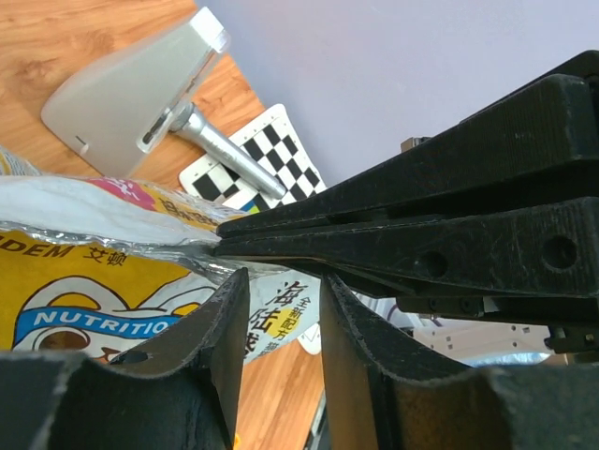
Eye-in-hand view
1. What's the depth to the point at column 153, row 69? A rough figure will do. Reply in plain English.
Roughly 354mm.
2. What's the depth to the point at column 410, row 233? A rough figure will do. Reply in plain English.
Roughly 120mm.
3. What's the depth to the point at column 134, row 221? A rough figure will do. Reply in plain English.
Roughly 141mm.
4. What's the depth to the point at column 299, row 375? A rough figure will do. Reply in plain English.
Roughly 580mm.
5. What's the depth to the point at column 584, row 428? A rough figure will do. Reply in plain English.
Roughly 31mm.
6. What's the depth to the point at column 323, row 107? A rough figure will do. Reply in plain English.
Roughly 779mm.
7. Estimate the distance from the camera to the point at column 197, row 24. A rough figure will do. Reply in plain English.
It's 334mm away.
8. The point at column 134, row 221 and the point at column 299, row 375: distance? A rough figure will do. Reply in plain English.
My estimate is 493mm.
